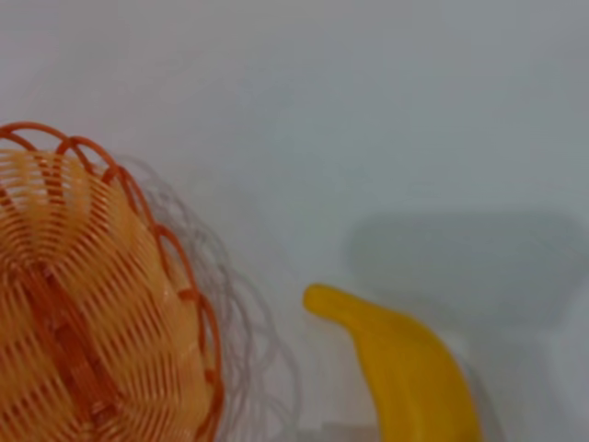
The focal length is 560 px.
Can you tell how far the spot at pixel (165, 250) is from the camera? Roughly is fine.
~10 inches
Range to the spot at pixel (164, 264)? Roughly is fine.
~10 inches
Check whether the distance from the camera to the spot at pixel (496, 380) exceeds 6 inches.
yep
Tell me the distance from the viewpoint to the spot at pixel (56, 63). Roughly is fine.
~12 inches
Does the spot at pixel (380, 56) lie farther from the camera than the spot at pixel (373, 422)?
yep
Depth to the spot at pixel (147, 114), please. Roughly is fine.
~12 inches
